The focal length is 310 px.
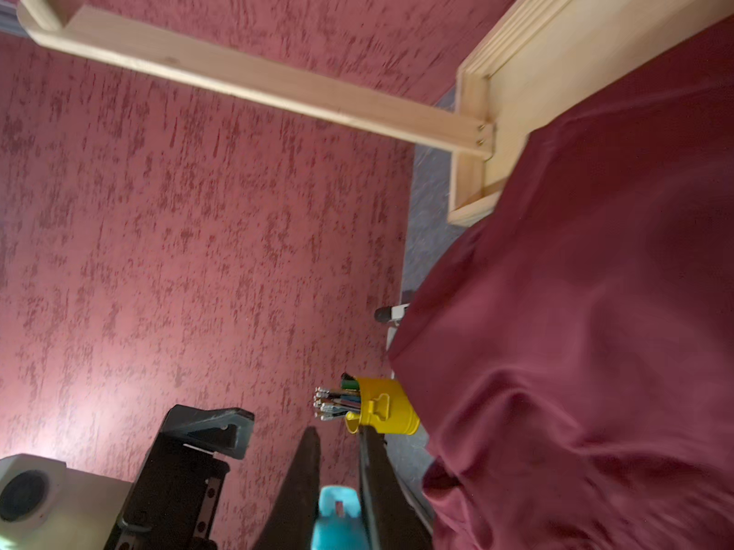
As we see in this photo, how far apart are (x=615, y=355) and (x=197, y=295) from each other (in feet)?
2.216

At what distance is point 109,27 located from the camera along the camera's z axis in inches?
11.87

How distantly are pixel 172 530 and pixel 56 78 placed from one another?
781 mm

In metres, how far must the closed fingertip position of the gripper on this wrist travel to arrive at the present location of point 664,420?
0.141

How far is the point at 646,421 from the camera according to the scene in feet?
0.485

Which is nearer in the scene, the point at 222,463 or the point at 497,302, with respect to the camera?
the point at 497,302

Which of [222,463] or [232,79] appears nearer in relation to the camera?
[222,463]

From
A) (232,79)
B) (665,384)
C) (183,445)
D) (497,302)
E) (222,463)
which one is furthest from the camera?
(232,79)

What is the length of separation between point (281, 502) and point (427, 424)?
20.8 cm

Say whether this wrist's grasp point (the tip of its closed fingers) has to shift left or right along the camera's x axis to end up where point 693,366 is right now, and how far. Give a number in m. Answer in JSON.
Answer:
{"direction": "right", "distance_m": 0.134}

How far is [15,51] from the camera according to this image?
20.09 inches

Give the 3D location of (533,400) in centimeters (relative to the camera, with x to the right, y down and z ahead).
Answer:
(9.4, 6.7, 18.9)

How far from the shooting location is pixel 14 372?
1.694 feet

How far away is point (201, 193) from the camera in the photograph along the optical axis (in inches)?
24.90

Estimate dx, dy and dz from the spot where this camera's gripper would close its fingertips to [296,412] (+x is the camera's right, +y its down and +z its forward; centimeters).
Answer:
(-15.7, 24.7, 61.2)

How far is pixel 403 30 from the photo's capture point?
1.698ft

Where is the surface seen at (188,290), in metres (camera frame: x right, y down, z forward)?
(-0.384, 0.030, 0.623)

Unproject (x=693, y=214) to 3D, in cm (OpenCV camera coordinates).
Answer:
(13.3, -2.3, 14.1)

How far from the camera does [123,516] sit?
18.1cm

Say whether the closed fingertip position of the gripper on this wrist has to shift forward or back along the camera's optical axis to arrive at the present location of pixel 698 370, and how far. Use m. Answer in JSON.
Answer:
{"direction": "forward", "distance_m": 0.037}

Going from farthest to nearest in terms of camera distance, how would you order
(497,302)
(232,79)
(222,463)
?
(232,79) → (222,463) → (497,302)

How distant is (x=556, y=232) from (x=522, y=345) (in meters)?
0.060

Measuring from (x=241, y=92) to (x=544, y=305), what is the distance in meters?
0.376

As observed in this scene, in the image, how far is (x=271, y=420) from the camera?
27.03 inches

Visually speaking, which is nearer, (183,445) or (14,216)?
(183,445)

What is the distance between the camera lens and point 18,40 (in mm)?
511
